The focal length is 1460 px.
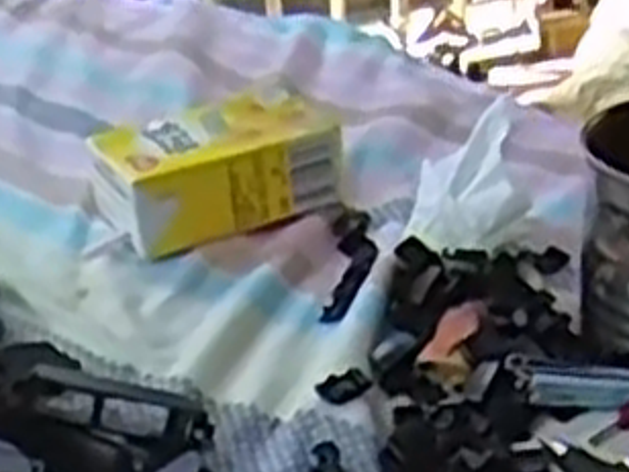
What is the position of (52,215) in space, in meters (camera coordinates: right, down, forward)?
(-0.130, -0.010, 0.729)

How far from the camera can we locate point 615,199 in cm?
55.8

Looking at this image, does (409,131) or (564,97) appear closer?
(409,131)

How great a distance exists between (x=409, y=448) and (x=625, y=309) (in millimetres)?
110

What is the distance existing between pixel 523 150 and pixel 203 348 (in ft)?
0.87

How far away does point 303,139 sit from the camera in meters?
0.70

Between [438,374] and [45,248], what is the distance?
22.0 centimetres

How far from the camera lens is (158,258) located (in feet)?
2.24

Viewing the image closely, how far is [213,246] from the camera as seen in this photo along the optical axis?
27.64 inches

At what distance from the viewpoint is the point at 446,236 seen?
25.56 inches

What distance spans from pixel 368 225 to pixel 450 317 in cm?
10.4

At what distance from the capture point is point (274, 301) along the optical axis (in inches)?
25.17

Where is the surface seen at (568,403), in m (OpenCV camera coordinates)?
(0.098, 0.064, 0.558)

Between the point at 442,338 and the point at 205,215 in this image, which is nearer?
the point at 442,338

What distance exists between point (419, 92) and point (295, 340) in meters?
0.27

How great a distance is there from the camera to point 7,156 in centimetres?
80.2

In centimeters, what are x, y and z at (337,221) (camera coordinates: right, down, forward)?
(1.1, -0.7, 71.1)

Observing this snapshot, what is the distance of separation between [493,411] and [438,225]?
0.382 feet

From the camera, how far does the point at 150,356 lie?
0.61m

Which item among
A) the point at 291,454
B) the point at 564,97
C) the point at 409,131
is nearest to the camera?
the point at 291,454

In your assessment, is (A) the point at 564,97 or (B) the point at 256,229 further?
(A) the point at 564,97

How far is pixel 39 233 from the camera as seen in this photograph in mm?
712

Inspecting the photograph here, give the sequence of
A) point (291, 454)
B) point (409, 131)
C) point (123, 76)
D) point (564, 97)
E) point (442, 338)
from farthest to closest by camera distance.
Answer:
point (564, 97)
point (123, 76)
point (409, 131)
point (442, 338)
point (291, 454)
